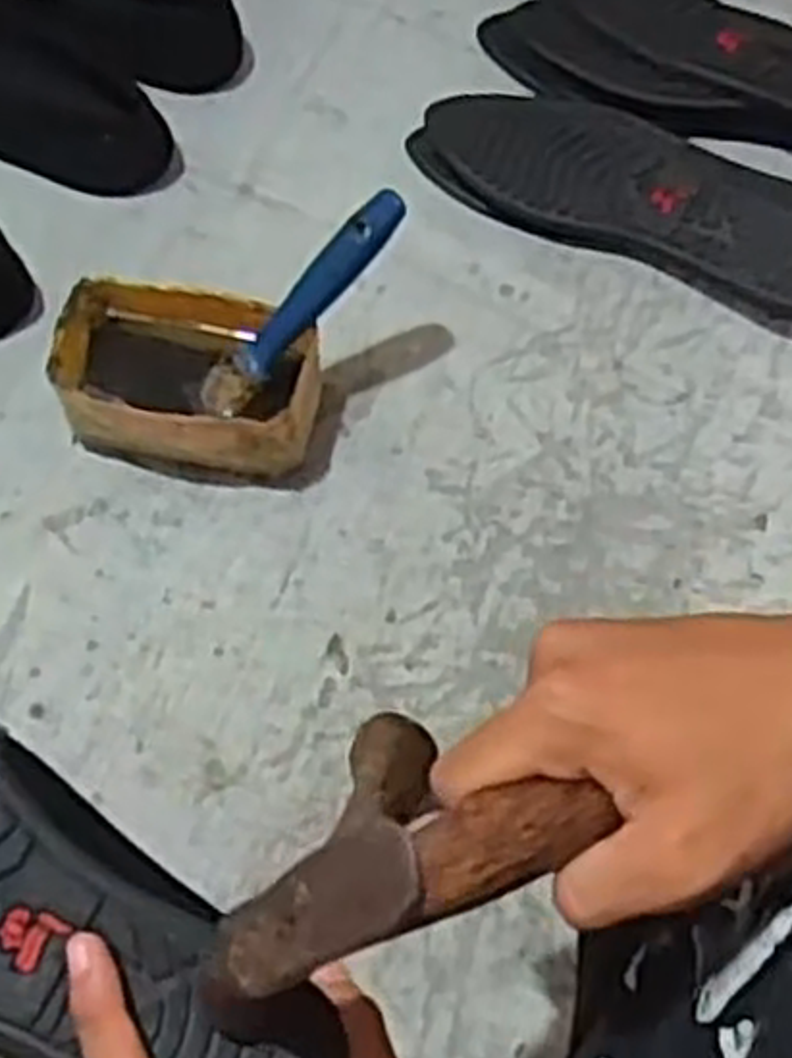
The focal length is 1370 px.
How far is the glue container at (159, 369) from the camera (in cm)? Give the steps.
Edge pixels: (47, 357), (321, 399)
Actual size across the view ≈ 13.8 cm
Size in pixels = √((321 - 47)² + (399 - 357)²) = 277 px
Distance from the camera = focal length · actual size / size in pixels = 1370 · 13.8 / 277 = 68.3 cm
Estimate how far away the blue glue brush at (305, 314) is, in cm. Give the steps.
Edge pixels: (402, 198), (204, 414)
Actual size across the view ≈ 13.6 cm
Size in pixels = √((402 - 204)² + (414 - 198)²) = 293 px
Distance from the camera = focal length · actual size / size in pixels = 1370 · 13.6 / 293 = 63.6 cm
